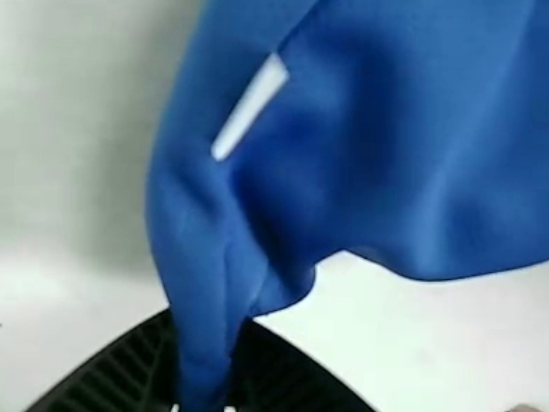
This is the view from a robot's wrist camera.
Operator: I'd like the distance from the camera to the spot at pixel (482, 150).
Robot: 13.4cm
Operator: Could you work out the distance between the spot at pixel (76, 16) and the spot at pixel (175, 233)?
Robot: 4.1cm
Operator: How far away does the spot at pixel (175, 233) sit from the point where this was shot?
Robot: 11.5cm
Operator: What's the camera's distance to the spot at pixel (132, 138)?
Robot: 12.4cm
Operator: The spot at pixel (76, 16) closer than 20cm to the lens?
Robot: yes
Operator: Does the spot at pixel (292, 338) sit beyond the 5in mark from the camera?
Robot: yes
